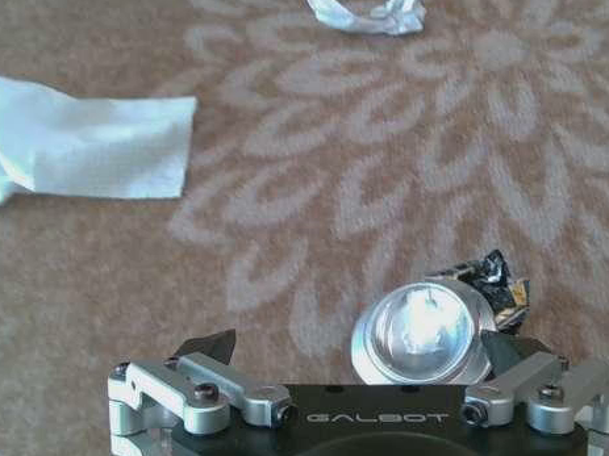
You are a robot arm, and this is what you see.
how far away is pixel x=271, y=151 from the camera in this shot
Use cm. 32.2
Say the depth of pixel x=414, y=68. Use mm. 327
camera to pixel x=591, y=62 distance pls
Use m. 0.305
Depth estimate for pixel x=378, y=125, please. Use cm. 31.6
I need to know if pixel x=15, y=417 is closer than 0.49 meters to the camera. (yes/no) Yes.
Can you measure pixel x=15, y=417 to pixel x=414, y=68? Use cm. 30.9
